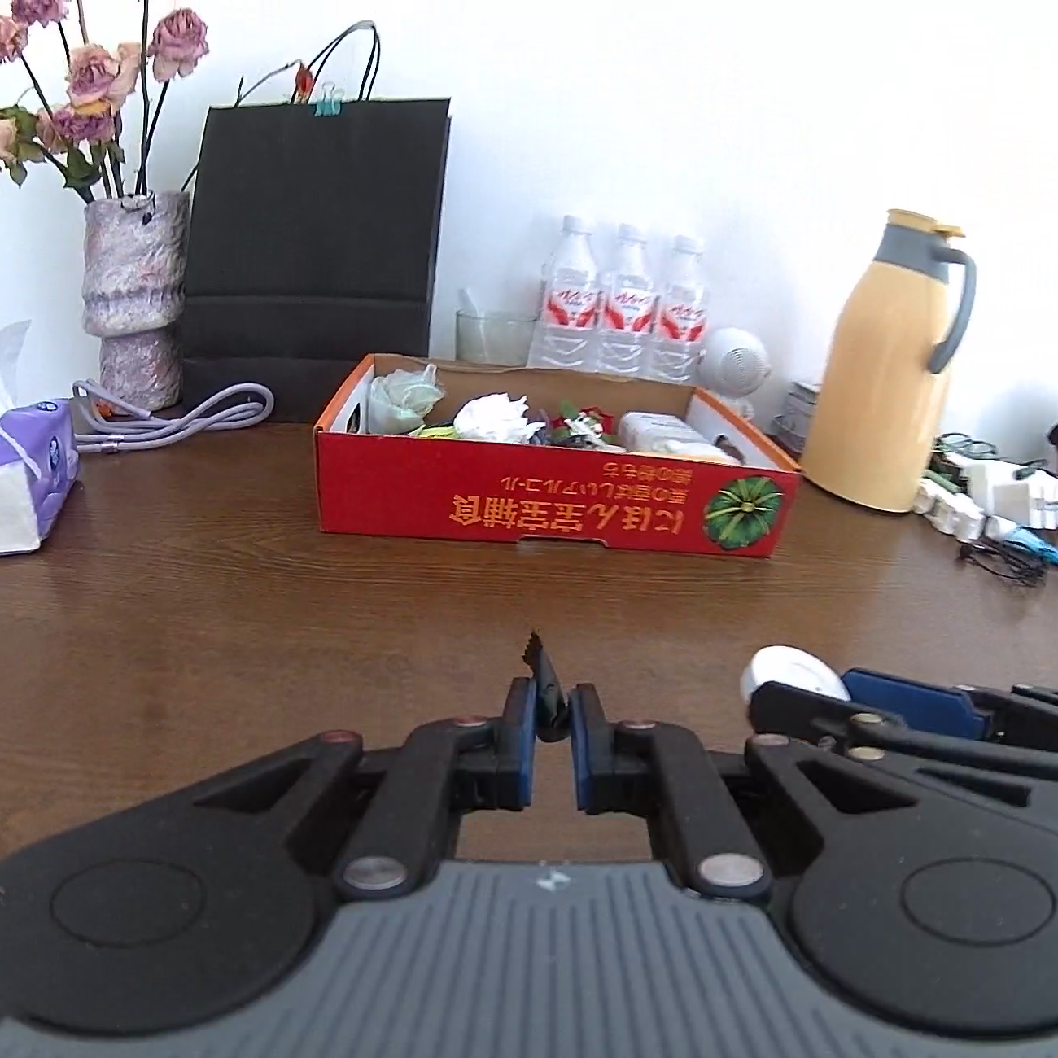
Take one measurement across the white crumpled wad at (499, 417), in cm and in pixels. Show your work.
True span ~ 5.8 cm
Opposite edges: (456, 414), (528, 420)
Span in pixels = sqrt((528 - 456)**2 + (420 - 414)**2) = 72 px
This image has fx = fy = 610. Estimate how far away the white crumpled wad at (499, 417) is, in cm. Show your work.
Distance from the camera = focal length * true span / span in pixels = 610 * 5.8 / 72 = 49.1 cm
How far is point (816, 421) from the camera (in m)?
0.589
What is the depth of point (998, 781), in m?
0.089
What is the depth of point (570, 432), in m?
0.531
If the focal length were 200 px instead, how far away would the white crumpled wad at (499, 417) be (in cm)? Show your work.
Distance from the camera = focal length * true span / span in pixels = 200 * 5.8 / 72 = 16.1 cm
